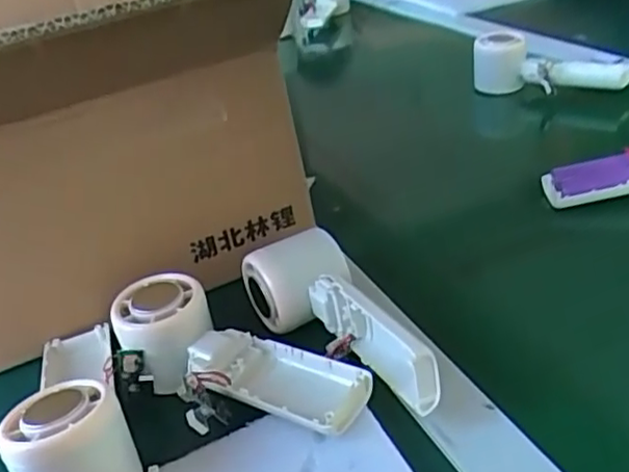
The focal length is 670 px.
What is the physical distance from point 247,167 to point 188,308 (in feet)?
0.369

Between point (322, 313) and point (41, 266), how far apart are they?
0.179 m

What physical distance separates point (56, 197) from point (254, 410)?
170 millimetres

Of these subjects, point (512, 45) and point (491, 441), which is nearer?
point (491, 441)

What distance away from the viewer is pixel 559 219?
0.556 metres

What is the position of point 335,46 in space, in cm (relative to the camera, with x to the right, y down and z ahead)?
(3.7, -33.4, 118.0)

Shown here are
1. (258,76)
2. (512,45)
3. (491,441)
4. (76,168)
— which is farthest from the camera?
(512,45)

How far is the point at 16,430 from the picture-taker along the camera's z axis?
0.319m

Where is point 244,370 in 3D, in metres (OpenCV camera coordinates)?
(-0.041, 0.079, 0.396)

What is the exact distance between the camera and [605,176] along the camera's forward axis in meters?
0.526

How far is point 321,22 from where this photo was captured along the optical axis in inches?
45.39

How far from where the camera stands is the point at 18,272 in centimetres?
41.8

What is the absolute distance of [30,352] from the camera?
0.450 m

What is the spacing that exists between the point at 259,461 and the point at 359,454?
0.053 metres

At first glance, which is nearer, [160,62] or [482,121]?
[160,62]

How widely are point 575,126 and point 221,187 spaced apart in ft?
1.425

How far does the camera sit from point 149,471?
34.6cm

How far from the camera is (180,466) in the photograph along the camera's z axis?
0.352 metres

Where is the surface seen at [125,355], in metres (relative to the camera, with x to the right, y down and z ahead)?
(-0.109, 0.069, 0.388)

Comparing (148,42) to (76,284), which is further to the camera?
(76,284)

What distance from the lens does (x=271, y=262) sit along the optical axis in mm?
437

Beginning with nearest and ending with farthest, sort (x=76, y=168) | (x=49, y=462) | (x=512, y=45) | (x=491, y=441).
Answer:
(x=49, y=462), (x=491, y=441), (x=76, y=168), (x=512, y=45)

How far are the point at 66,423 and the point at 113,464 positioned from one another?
0.096ft
